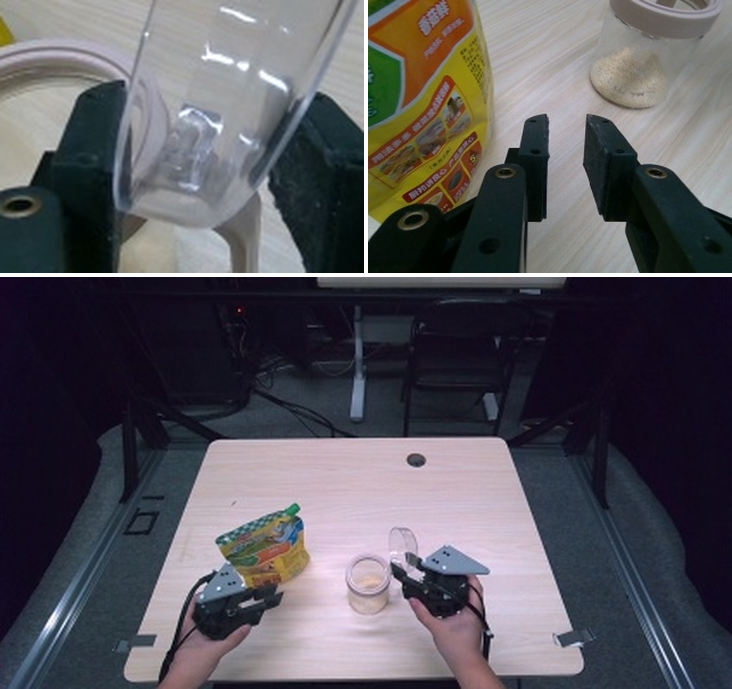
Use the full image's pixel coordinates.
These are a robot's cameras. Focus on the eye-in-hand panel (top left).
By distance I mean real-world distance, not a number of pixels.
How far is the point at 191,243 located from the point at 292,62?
0.17 metres

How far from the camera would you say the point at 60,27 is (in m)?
0.33

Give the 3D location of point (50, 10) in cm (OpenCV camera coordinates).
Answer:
(-9.1, -8.7, 34.2)

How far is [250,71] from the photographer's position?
2.76 inches

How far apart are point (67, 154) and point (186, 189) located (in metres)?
0.02

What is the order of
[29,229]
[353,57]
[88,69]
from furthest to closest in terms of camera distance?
[353,57], [88,69], [29,229]

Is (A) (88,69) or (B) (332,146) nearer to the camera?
(B) (332,146)

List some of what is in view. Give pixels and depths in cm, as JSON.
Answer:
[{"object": "jar", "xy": [13, 151], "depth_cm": 26.1}, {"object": "scoop", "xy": [259, 10], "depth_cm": 6.8}]

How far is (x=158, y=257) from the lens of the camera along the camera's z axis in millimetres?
208

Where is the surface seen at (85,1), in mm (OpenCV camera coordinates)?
(-68, -95, 350)

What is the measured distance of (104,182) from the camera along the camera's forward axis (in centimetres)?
7.4

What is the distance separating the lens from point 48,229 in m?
0.07

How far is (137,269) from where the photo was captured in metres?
0.20

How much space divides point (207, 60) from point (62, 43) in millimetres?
107

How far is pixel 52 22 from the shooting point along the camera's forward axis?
1.096ft

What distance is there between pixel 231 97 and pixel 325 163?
21mm

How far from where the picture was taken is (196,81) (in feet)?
0.23

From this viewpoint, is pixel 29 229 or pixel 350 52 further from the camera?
pixel 350 52
